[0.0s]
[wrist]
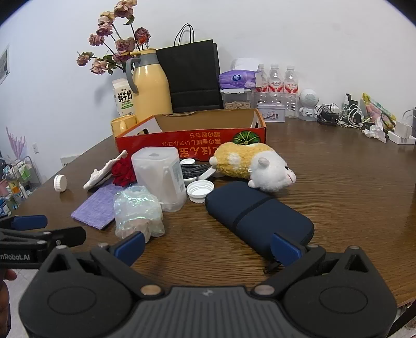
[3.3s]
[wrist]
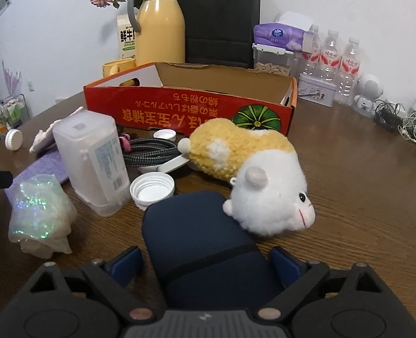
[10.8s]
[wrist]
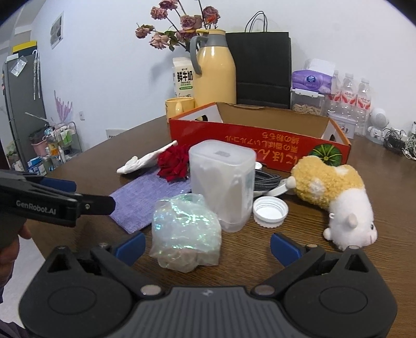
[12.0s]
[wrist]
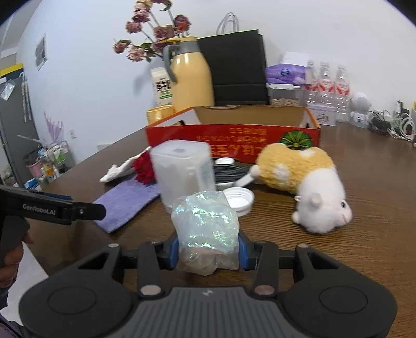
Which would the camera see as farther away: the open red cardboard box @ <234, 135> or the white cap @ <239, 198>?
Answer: The open red cardboard box
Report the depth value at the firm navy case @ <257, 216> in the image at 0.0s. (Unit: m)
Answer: ~0.206 m
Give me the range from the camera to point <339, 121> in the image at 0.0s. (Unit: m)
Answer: ~0.623 m
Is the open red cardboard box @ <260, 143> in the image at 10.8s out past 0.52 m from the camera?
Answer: No
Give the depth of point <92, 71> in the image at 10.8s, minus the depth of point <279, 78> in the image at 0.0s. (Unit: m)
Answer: 0.371 m
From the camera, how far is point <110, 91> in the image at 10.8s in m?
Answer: ~1.051 m
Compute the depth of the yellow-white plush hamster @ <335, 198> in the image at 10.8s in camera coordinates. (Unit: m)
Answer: ~0.186 m
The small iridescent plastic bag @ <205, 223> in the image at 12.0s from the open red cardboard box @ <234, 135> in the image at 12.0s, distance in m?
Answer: ~0.218 m
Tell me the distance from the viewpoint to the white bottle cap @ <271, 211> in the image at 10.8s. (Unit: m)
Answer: ~0.206 m
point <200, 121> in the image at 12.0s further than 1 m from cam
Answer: No
